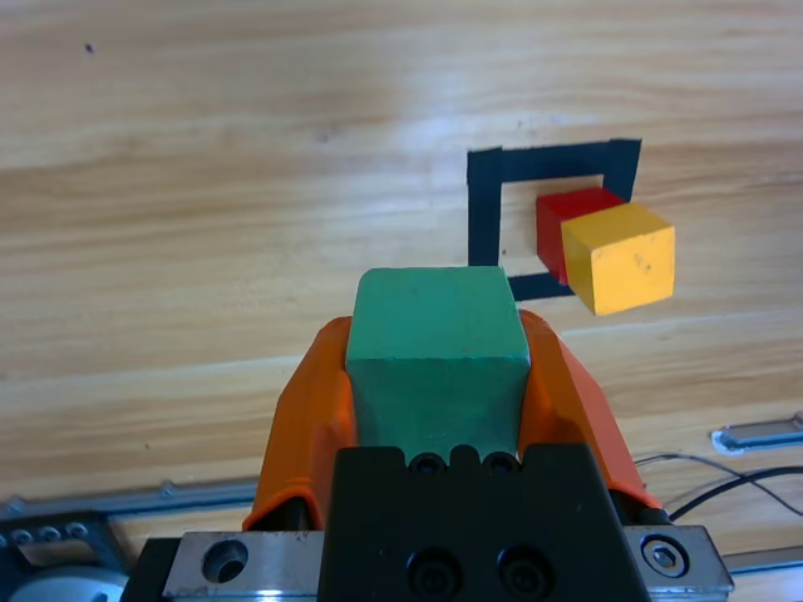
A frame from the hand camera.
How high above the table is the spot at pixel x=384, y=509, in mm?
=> approx. 236 mm
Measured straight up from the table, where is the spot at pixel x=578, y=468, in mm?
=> approx. 231 mm
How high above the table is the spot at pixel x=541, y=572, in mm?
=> approx. 246 mm
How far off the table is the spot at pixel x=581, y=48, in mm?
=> approx. 0 mm
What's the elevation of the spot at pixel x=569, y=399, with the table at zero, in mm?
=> approx. 207 mm
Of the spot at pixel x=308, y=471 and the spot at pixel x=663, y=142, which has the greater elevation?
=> the spot at pixel x=308, y=471
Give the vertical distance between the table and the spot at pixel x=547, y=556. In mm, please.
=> approx. 245 mm
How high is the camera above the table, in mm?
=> approx. 282 mm
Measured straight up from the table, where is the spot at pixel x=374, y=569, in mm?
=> approx. 245 mm
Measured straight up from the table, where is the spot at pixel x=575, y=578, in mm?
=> approx. 248 mm
